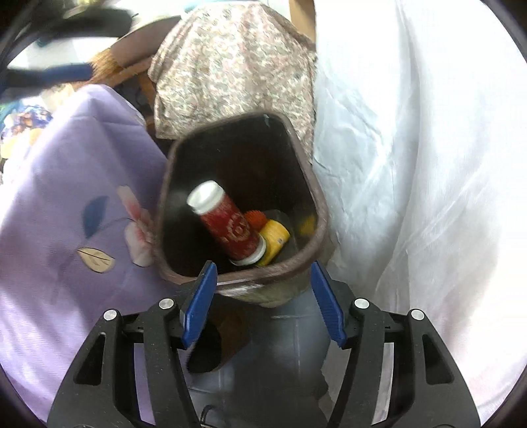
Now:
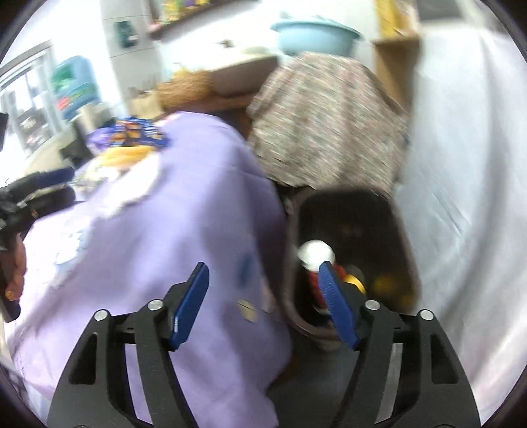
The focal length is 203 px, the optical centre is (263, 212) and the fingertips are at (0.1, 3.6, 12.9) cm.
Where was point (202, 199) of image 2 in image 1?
[41, 150]
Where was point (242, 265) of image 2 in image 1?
[91, 213]
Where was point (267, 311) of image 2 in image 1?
[141, 265]
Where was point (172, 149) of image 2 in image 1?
[48, 122]
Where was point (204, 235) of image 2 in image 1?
[36, 183]
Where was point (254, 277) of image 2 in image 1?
[109, 225]
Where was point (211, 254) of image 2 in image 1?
[46, 202]
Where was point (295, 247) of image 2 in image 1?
[179, 193]
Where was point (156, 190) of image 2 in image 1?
[25, 157]
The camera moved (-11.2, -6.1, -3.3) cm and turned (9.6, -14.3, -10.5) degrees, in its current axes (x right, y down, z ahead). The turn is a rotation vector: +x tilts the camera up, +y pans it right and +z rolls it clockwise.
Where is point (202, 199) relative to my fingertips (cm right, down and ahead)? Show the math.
Same point in image 1: (41, 150)
Lens distortion: too large to triangulate
Depth ≈ 18.8 cm
Right of the camera ≈ -5.9 cm
Down from the camera ≈ -1.2 cm
From the fingertips = (right, down, depth) − fingertips = (-5.9, -1.2, 18.8) − (0.1, 3.6, 12.9) = (-6.0, -4.8, 5.9) cm
Between the fingers? no
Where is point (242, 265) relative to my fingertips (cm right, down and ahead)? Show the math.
Same point in image 1: (91, 213)
Lens distortion: too large to triangulate
Depth ≈ 23.0 cm
Right of the camera ≈ -2.4 cm
Down from the camera ≈ 6.2 cm
From the fingertips = (right, down, depth) − fingertips = (-2.4, 6.2, 23.0) − (0.1, 3.6, 12.9) = (-2.5, 2.6, 10.1) cm
Between the fingers? no
